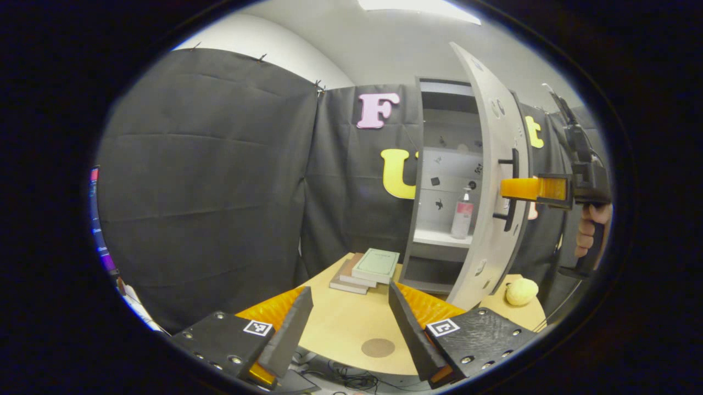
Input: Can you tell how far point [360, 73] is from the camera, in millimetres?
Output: Approx. 2073 mm.
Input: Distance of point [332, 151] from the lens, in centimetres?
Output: Approx. 111.1 cm.
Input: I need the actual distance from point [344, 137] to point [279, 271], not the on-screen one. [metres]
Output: Approx. 1.086 m.
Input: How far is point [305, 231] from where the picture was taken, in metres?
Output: Approx. 1.164 m.
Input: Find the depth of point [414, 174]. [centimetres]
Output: Approx. 93.5 cm.
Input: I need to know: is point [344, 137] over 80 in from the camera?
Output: No.
